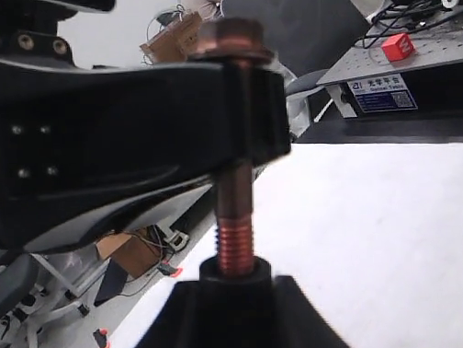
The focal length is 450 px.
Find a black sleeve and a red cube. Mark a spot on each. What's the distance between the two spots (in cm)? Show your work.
Black sleeve: pixel (233, 335), depth: about 10.0 cm
Red cube: pixel (398, 44), depth: about 67.5 cm
Difference across the image: about 33.9 cm
Depth difference = 67.5 - 10.0 = 57.5 cm
Distance = sqrt(difference across the image^2 + depth difference^2) = sqrt(33.9^2 + 57.5^2) = 66.7 cm
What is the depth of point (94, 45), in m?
3.281
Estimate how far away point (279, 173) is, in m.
0.752
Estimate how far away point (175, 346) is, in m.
0.084
